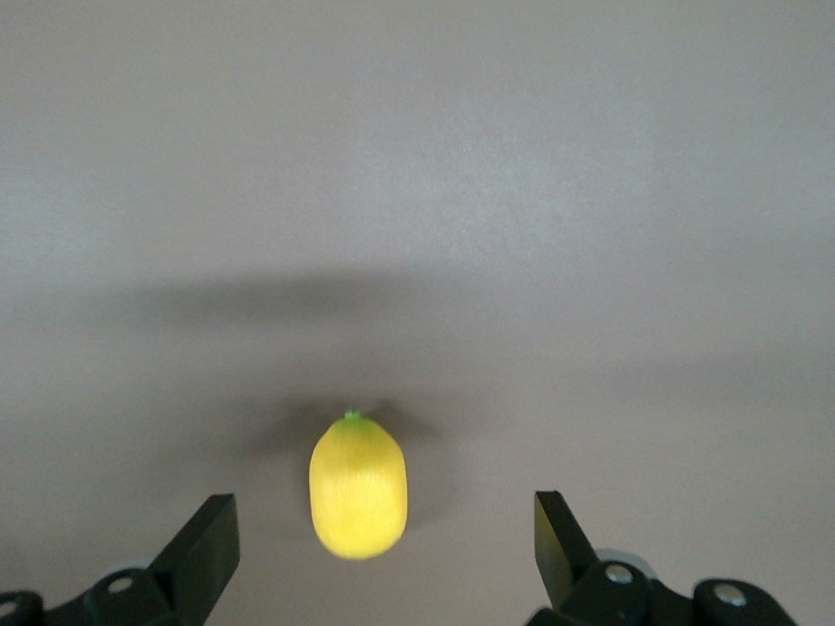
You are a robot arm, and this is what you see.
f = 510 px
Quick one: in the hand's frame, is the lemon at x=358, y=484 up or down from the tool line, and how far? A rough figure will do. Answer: 49 millimeters down
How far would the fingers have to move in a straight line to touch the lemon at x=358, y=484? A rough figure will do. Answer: 126 millimeters
